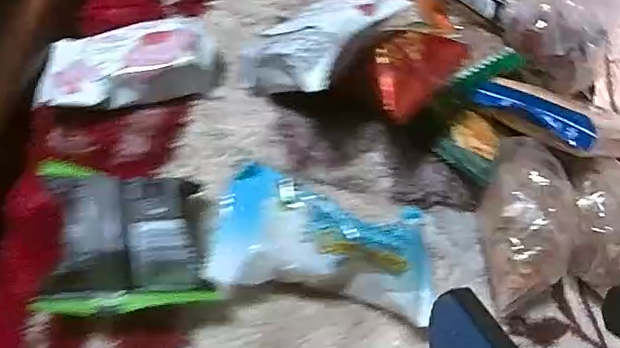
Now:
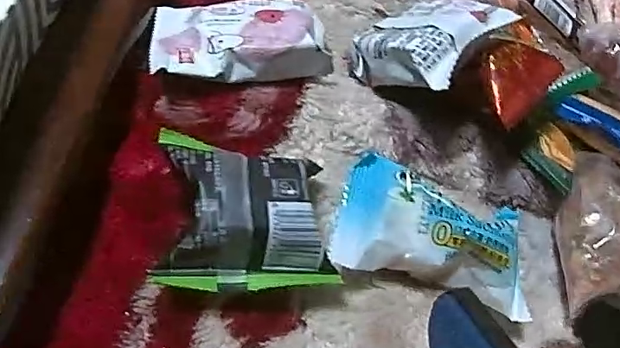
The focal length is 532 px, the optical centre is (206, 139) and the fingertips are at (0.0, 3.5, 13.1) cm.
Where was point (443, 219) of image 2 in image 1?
[326, 226]
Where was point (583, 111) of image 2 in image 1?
[502, 94]
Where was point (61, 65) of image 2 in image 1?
out of view
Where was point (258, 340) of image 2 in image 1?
out of view
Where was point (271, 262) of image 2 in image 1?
[142, 283]
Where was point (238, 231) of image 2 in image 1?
[104, 255]
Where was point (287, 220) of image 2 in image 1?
[157, 239]
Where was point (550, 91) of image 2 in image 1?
[459, 77]
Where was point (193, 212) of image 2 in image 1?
[61, 240]
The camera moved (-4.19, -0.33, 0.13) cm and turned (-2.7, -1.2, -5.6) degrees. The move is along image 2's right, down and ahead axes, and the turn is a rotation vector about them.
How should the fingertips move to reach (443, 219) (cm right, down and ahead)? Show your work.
In image 1: (326, 226)
Lens distortion: too large to triangulate
Depth by eye ≈ 17.3 cm
Right of the camera ≈ 8.3 cm
Down from the camera ≈ 2.8 cm
Offset = (right, down, depth) − fingertips = (8.3, 2.8, 17.3) − (0.0, 3.5, 13.1) = (8.3, -0.7, 4.2) cm
Would the fingertips close on that exact spot? no
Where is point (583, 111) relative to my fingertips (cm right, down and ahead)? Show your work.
In image 1: (502, 94)
Lens distortion: too large to triangulate
Depth by eye ≈ 21.3 cm
Right of the camera ≈ 18.5 cm
Down from the camera ≈ -1.4 cm
Offset = (right, down, depth) − fingertips = (18.5, -1.4, 21.3) − (0.0, 3.5, 13.1) = (18.5, -4.9, 8.2) cm
Would the fingertips close on that exact spot? no
